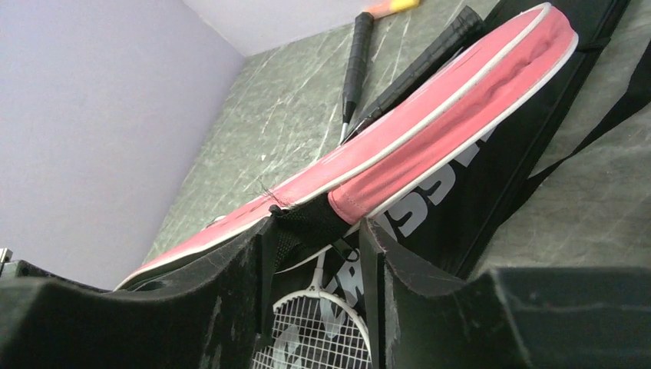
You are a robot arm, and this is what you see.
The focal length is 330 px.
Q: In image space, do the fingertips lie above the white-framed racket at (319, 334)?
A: Yes
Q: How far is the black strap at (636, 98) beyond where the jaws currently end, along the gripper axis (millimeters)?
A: 117mm
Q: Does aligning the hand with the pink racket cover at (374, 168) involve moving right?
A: Yes
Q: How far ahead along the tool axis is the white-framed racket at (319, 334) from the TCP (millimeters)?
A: 21mm
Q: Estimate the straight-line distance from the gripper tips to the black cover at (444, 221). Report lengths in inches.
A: 7.5in
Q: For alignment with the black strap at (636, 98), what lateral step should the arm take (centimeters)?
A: Right by 22.2cm
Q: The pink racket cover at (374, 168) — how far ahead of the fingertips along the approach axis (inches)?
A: 0.5in
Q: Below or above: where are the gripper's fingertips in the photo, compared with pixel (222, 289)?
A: Above
